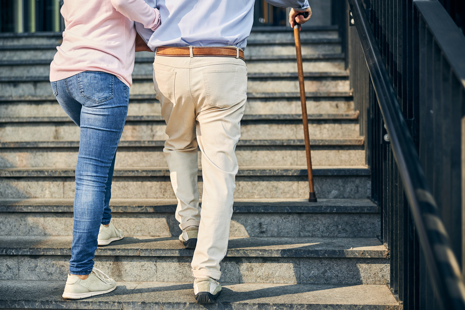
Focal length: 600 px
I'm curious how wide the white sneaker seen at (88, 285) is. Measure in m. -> 0.09
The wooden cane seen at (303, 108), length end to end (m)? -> 1.01
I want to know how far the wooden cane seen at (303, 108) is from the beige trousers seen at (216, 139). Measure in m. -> 0.90
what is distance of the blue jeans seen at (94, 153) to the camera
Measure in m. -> 2.47
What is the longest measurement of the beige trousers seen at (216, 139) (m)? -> 0.91
